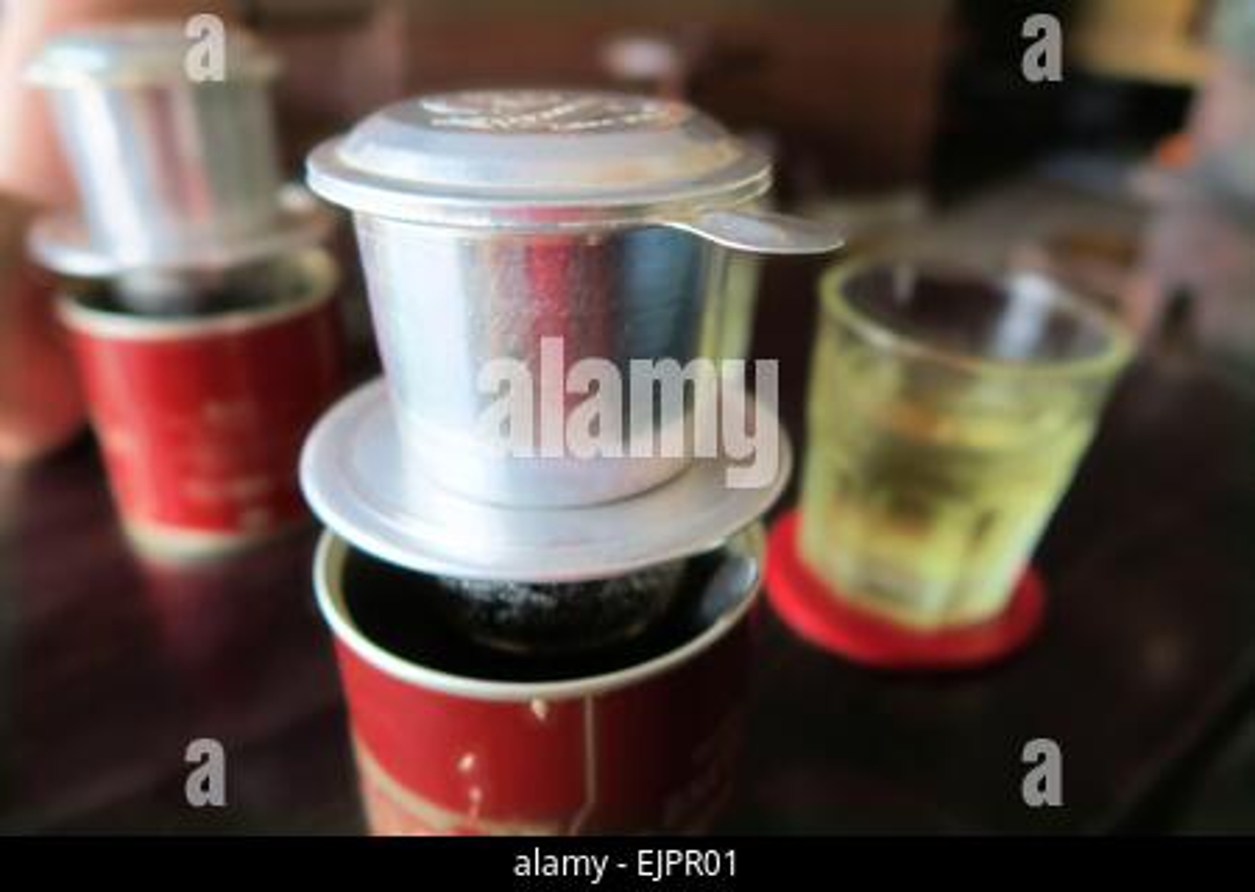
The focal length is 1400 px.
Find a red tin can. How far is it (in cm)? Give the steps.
Position in the image: (550, 723)
Opposite edges: (355, 728), (740, 717)
Span in pixels = sqrt((740 - 355)**2 + (728 - 717)**2) = 385 px
Real span ~ 6.9 cm
Depth = focal length * real span / span in pixels = 1400 * 6.9 / 385 = 25.1 cm
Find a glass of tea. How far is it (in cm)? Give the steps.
Position in the image: (944, 433)
Opposite edges: (879, 614), (999, 280)
Span in pixels = sqrt((999 - 879)**2 + (614 - 280)**2) = 355 px
Real span ~ 9.4 cm
Depth = focal length * real span / span in pixels = 1400 * 9.4 / 355 = 37.1 cm
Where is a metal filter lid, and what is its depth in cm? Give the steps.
Position in the image: (539, 163)
Opposite edges: (310, 163), (768, 163)
Span in pixels = 768 - 310 = 458 px
Real span ~ 7.5 cm
Depth = focal length * real span / span in pixels = 1400 * 7.5 / 458 = 22.9 cm
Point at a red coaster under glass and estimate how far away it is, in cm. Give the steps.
Position in the image: (888, 634)
Opposite edges: (768, 592), (1027, 642)
Span in pixels = sqrt((1027 - 768)**2 + (642 - 592)**2) = 264 px
Real span ~ 6.9 cm
Depth = focal length * real span / span in pixels = 1400 * 6.9 / 264 = 36.6 cm
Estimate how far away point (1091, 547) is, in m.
0.406
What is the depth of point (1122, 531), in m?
0.413
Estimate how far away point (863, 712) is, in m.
0.336
